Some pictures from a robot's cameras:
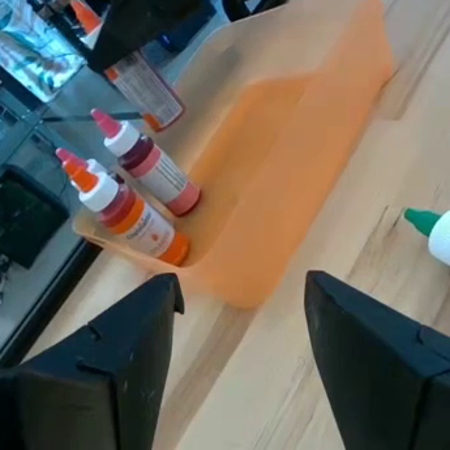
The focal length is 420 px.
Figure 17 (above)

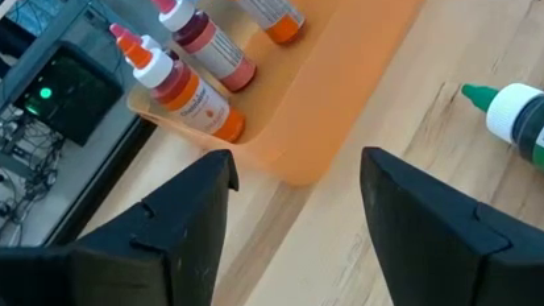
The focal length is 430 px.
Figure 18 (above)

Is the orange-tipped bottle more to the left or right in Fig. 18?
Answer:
left
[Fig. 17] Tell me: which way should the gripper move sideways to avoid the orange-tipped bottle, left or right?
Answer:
right
